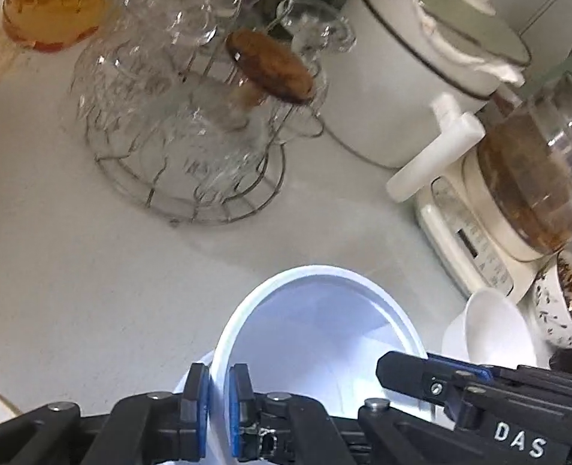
Query: Find out if pixel (524,362) is farther than 20 centimetres from the camera
(Y/N)
Result: Y
Query: Estimate how far from the lens pixel (118,24) is.
Result: 22.5 centimetres
Query: How far does the camera sit from pixel (493,31)?
Result: 34.1 centimetres
